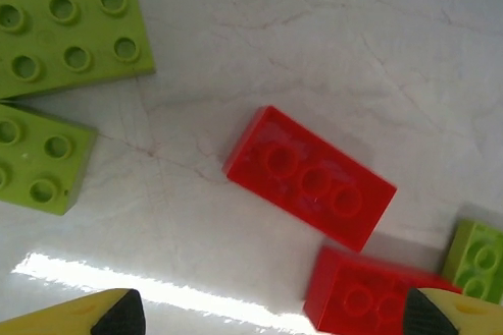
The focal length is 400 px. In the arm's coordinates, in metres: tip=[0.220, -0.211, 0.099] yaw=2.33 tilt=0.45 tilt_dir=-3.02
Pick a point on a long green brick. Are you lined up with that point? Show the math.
Long green brick: pixel (47, 38)
Going straight down, the gripper lands at: (219, 224)
Gap right in the picture ≈ -0.058 m
Gap up in the picture ≈ 0.072 m
Picture right, in the arm's axes = (cos(yaw), sin(yaw)) = (cos(2.33), sin(2.33)) = (-0.688, 0.725)
Picture up, in the arm's axes = (-sin(yaw), cos(yaw)) = (-0.725, -0.688)
Move = gap right · picture right + gap up · picture up = -0.058 · (-0.688, 0.725) + 0.072 · (-0.725, -0.688) = (-0.012, -0.092) m
New position = tip + move = (0.220, -0.211) + (-0.012, -0.092) = (0.208, -0.303) m
Length of the move = √((-0.012)² + (-0.092)²) = 0.093 m
Lined up (within 0.02 m)? 0.093 ≥ 0.02, so no
